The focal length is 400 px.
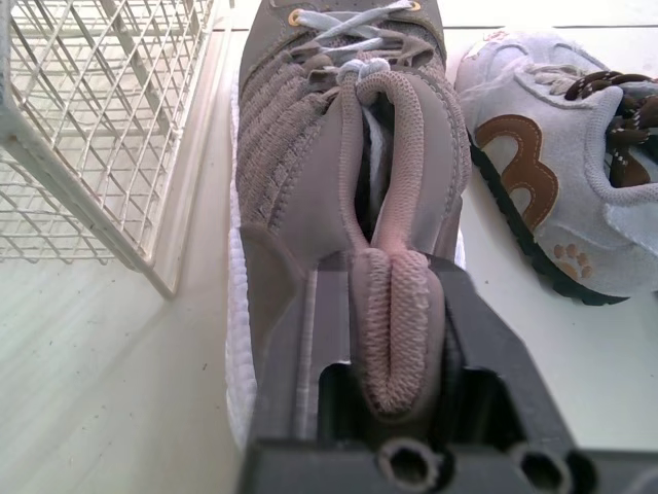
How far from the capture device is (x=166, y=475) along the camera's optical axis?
0.139m

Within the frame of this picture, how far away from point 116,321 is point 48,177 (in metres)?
0.079

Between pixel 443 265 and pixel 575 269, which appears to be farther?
pixel 575 269

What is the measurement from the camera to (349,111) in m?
0.100

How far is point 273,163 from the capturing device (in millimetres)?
111

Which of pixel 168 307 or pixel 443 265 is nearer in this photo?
pixel 443 265

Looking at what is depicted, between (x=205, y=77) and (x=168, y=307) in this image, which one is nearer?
(x=168, y=307)

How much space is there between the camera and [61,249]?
0.599ft

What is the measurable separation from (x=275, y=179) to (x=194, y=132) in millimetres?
128

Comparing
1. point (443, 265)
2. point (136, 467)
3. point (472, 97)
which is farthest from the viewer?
point (472, 97)

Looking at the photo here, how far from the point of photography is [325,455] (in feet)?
0.145

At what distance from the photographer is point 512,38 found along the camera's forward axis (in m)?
0.208

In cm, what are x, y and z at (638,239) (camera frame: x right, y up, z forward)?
(11.3, 0.2, 14.6)

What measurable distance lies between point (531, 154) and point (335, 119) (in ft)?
0.387

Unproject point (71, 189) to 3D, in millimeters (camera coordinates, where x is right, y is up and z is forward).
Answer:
(-73, 15, 112)

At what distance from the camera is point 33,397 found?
15.1cm

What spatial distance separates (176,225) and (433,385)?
156 mm

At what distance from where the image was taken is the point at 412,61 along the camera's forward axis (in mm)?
124

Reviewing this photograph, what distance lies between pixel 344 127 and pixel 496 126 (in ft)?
0.427

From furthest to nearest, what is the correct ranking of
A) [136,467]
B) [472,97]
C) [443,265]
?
1. [472,97]
2. [136,467]
3. [443,265]

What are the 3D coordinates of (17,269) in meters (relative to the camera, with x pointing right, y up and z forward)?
(-0.140, -0.011, 0.178)

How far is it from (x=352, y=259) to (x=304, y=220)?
0.022 meters

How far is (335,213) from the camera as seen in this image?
92mm
